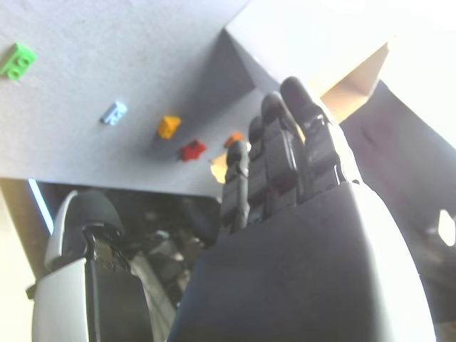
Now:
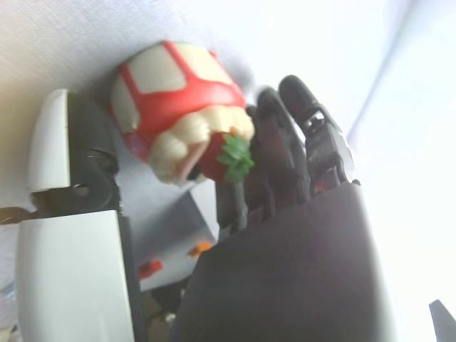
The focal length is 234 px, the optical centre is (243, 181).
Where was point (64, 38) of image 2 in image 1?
out of view
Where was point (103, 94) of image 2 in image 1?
out of view
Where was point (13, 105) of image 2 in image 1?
out of view
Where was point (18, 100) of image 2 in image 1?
out of view
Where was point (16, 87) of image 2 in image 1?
out of view
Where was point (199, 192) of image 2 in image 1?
[231, 25]
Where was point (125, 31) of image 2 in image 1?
out of view
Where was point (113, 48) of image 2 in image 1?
out of view
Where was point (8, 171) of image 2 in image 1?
out of view
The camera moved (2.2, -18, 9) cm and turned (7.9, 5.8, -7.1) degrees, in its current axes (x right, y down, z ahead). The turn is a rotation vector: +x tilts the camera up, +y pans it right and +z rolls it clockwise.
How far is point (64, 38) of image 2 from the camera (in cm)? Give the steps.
In image 1: out of view, so can't triangulate
Depth by eye ~ 8.9 cm
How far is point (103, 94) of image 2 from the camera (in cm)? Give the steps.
In image 1: out of view, so can't triangulate
Depth by eye ~ 11.7 cm
